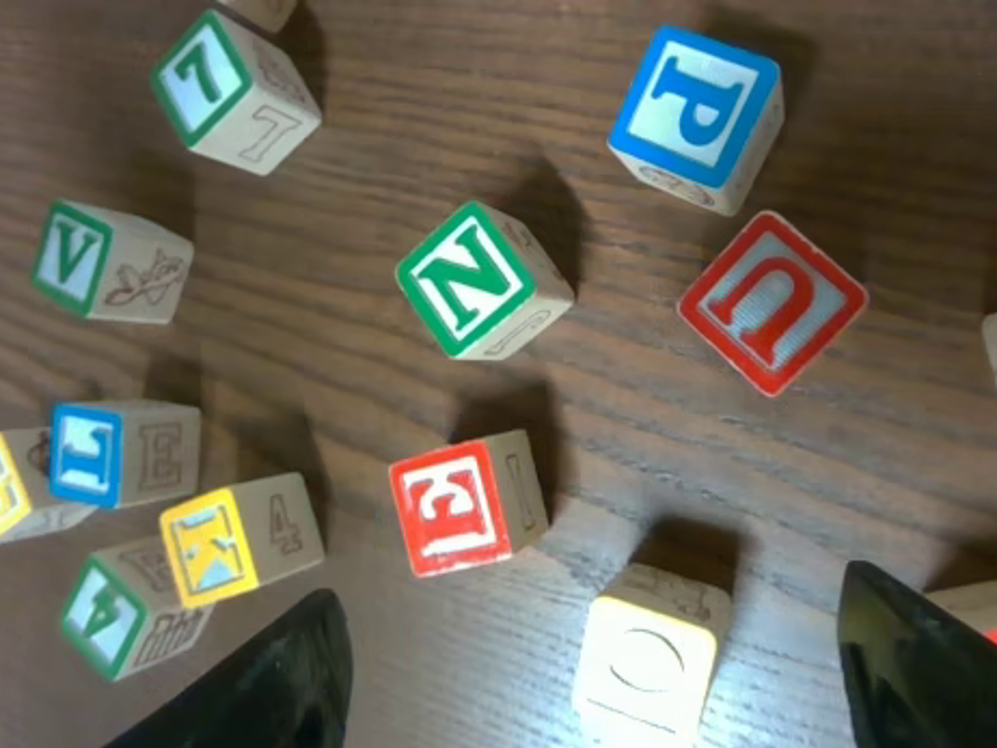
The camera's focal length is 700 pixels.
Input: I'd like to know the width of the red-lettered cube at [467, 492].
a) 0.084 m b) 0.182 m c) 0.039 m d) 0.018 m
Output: c) 0.039 m
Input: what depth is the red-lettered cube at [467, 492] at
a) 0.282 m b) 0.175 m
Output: b) 0.175 m
